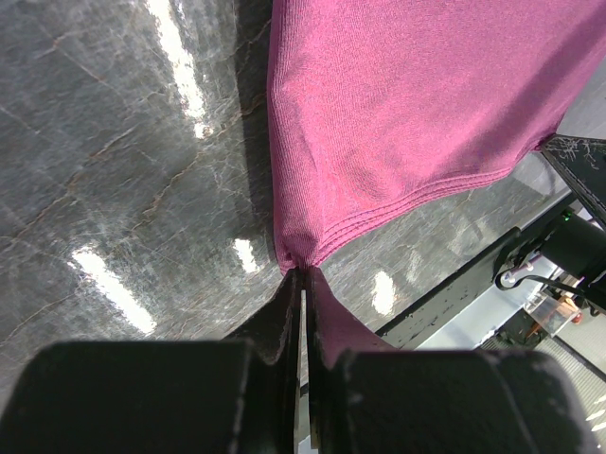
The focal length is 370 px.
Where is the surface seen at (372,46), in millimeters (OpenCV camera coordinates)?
(20, -58, 117)

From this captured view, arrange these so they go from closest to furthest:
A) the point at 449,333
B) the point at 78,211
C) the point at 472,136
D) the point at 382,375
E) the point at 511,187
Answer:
the point at 382,375, the point at 78,211, the point at 472,136, the point at 511,187, the point at 449,333

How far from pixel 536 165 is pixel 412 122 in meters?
0.206

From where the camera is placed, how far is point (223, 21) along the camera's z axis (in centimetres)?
8.8

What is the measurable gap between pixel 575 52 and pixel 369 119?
0.500 ft

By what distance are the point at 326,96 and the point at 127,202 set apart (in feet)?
0.222

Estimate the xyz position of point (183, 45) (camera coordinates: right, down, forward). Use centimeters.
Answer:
(-2.9, -4.3, 8.6)

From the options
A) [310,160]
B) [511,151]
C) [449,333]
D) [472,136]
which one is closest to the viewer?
[310,160]

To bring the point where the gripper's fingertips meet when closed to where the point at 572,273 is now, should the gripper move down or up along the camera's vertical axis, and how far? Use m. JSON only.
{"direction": "down", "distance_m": 0.034}

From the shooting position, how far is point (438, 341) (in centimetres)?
51.4

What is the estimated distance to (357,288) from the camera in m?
0.237

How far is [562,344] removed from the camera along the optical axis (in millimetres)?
3793

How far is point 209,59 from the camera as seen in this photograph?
0.092 metres

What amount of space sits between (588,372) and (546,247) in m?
4.244

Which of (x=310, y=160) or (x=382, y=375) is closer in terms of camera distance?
(x=382, y=375)

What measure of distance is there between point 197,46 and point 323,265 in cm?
12.5

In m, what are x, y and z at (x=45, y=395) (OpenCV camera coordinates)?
(-0.022, 0.014, 0.031)

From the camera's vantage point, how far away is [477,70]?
16.0cm

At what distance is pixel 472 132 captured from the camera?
0.628 ft

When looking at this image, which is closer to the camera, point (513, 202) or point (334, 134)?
point (334, 134)

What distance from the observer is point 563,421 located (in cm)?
3.1

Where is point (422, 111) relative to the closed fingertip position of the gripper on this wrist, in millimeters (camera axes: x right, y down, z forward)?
(49, -68, 5)

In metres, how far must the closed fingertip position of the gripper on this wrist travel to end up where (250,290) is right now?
0.031

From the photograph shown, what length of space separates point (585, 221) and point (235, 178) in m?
0.469

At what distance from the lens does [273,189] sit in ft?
0.415

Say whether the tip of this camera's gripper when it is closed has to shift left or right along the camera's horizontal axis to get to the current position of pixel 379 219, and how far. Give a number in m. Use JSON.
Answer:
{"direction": "right", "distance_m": 0.037}

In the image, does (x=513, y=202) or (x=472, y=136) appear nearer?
(x=472, y=136)
